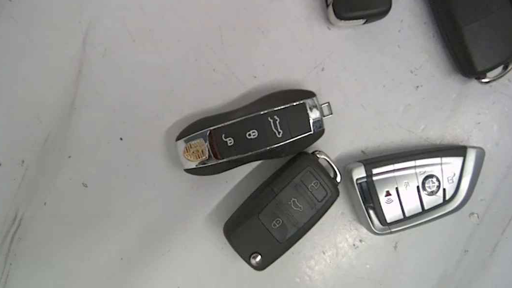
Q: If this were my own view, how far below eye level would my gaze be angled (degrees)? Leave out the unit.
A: 81
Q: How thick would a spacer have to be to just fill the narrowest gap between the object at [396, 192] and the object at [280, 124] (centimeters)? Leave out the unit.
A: 2.5
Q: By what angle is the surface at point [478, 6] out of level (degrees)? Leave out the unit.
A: 1
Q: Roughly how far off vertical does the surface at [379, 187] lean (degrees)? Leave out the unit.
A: 89
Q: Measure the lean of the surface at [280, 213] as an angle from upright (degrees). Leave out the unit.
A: 84
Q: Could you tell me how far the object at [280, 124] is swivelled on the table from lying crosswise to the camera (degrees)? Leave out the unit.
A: 13
